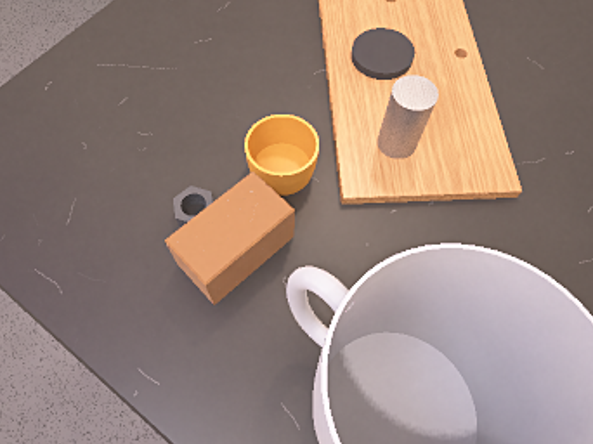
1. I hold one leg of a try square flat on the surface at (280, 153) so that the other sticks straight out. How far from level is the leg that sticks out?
Roughly 89°
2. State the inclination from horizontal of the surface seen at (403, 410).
Roughly 0°
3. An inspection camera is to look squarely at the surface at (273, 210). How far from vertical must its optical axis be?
Roughly 1°
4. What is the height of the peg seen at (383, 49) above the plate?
Roughly 0.7 cm
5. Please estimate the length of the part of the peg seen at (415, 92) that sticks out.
Roughly 5.1 cm
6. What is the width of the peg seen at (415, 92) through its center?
Roughly 2.8 cm
